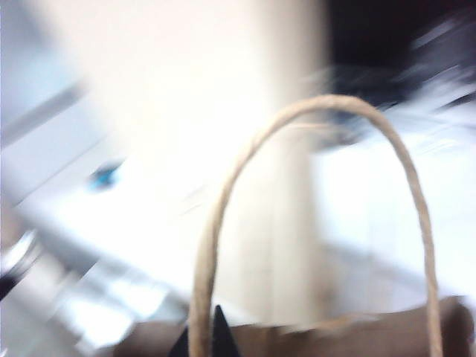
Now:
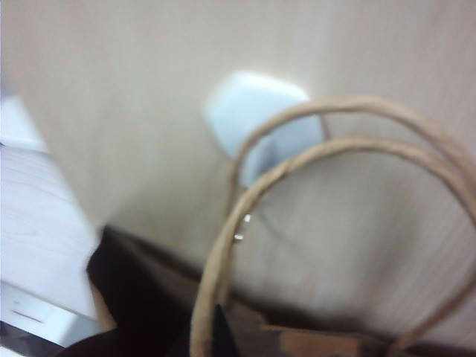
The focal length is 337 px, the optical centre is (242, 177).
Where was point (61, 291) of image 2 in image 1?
[151, 267]
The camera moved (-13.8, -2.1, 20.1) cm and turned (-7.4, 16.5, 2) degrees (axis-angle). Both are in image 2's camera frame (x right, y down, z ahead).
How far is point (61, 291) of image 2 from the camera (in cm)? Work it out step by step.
Match in image 1: (151, 267)
Lens distortion: small
With the camera's turn undone = (151, 267) rotated by (7.4, -16.5, -2) degrees = (42, 235)
Parallax in y = 235 - 291 = -56 px
Pixels from centre = 235 - 177 = 58 px
Depth = (focal length × move down - pixels from centre × move ahead) / parallax = (337 × (-2.1) - 58 × 20.1) / (-56) = (-707.7 - 1165.8) / (-56) = -1873.5 / (-56) = 33.5 cm
